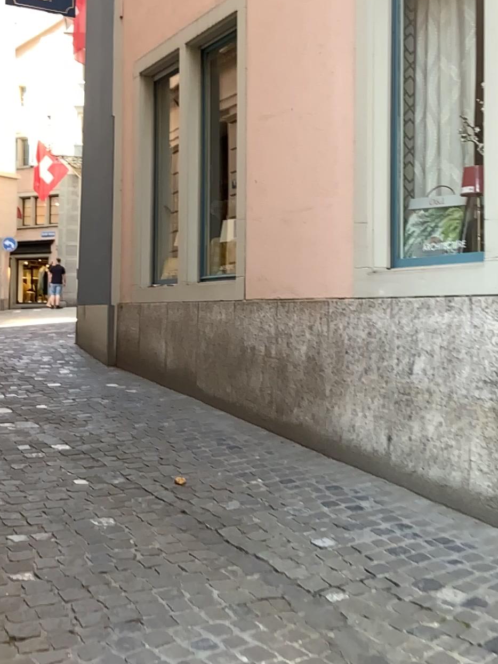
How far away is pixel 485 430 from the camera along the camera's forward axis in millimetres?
4022

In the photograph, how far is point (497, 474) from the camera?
13.0ft

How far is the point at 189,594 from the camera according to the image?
3124mm

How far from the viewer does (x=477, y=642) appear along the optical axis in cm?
283

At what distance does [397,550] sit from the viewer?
3655 mm

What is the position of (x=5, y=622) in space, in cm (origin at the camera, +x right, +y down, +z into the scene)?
(-78, 92, 282)

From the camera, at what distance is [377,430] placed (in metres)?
4.72

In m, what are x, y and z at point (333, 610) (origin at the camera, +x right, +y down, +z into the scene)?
(0.30, 0.98, 3.06)

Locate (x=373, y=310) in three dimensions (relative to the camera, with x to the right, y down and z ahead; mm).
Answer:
(690, -120, 4707)

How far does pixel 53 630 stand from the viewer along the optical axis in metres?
2.78

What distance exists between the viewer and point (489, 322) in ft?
13.2

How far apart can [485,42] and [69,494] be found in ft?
9.75

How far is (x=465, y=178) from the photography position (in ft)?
14.3
